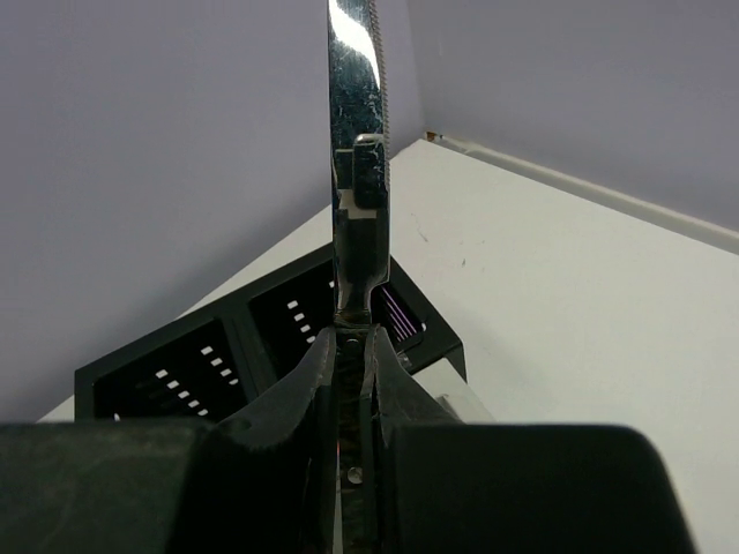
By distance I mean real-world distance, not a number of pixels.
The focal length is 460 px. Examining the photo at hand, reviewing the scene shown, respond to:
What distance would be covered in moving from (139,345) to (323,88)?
33.8cm

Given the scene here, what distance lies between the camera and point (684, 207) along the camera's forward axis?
0.43m

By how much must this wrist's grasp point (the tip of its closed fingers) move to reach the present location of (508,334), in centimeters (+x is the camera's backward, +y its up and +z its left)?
(-21.2, -2.3, -11.4)

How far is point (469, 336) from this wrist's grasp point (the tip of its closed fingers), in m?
0.24

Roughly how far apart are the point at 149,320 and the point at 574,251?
418mm

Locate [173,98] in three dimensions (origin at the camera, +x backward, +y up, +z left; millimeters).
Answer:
(-386, 155, 169)

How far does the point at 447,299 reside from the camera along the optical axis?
0.40 meters

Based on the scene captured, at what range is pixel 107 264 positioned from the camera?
1.351ft

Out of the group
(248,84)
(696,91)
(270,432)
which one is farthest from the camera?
(248,84)

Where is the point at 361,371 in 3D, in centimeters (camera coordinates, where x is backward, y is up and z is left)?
(-11.2, -2.2, 0.2)

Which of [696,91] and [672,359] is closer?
[672,359]

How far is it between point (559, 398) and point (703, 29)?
0.951ft

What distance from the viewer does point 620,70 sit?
392mm

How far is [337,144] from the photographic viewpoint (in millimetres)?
112

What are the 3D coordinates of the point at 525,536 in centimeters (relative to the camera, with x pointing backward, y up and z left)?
(-2.9, -1.6, -1.0)

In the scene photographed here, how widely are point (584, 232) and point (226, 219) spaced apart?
352 millimetres

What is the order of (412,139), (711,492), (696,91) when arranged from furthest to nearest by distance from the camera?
(412,139)
(696,91)
(711,492)

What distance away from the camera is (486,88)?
0.50 m

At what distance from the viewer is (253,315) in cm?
25.2

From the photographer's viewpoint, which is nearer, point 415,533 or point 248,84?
point 415,533

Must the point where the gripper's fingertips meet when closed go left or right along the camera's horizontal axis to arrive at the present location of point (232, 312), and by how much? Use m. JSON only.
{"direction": "left", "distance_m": 0.072}

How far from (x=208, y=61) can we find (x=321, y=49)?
0.395ft

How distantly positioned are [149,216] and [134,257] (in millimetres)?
43

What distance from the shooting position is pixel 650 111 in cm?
39.5

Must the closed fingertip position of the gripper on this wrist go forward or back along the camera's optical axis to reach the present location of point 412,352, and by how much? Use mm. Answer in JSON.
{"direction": "forward", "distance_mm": 66}

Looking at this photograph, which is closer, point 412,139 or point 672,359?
point 672,359

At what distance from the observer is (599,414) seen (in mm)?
305
